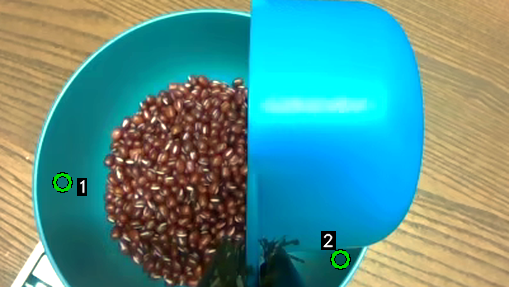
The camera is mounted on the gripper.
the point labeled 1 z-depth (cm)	21.4
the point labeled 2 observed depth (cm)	20.7
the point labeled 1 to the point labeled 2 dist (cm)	14.6
